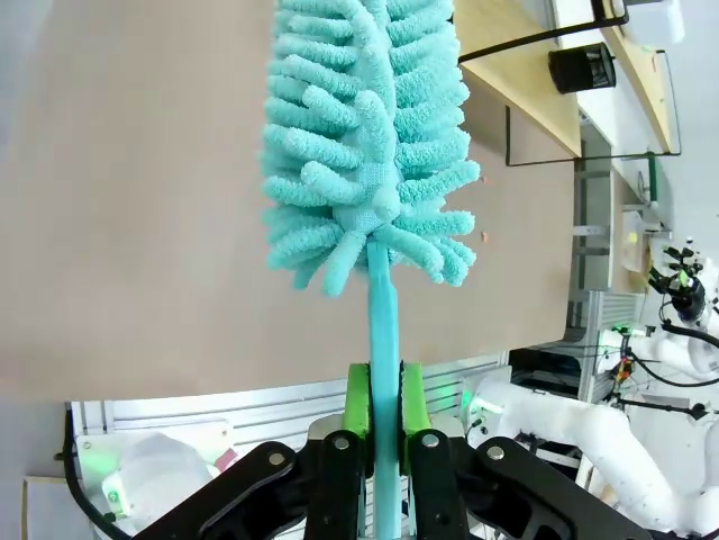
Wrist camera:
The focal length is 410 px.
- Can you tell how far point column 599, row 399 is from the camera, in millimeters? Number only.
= 1954
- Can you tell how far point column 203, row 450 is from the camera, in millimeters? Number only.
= 538
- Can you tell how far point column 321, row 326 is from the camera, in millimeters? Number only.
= 509
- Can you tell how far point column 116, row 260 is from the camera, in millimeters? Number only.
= 347
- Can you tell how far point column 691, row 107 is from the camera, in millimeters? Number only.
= 2051
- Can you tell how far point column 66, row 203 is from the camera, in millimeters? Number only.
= 310
